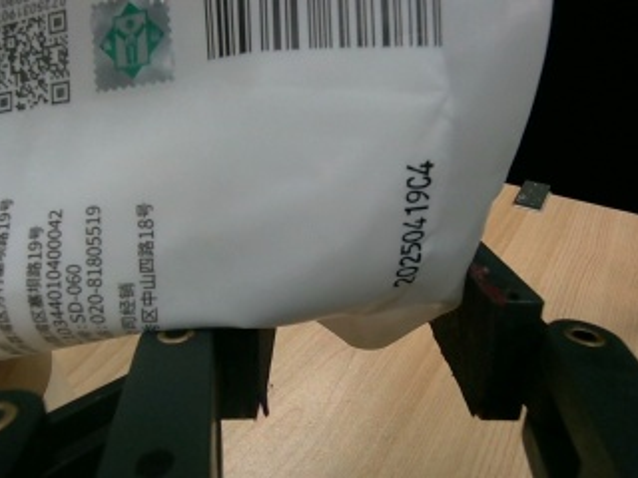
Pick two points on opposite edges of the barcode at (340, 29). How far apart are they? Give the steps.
Real size ≈ 3.4 cm
Edges: (206, 29), (441, 29)
Size in pixels = 441 - 206 = 235 px
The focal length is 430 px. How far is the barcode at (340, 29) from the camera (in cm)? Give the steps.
Distance = focal length · real size / size in pixels = 430 · 3.4 / 235 = 6.2 cm
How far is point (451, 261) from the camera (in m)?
0.07
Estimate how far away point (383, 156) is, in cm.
6.1
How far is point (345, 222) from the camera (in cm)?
6.2
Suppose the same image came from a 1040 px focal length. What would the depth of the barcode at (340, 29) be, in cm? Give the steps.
Distance = focal length · real size / size in pixels = 1040 · 3.4 / 235 = 15.0 cm
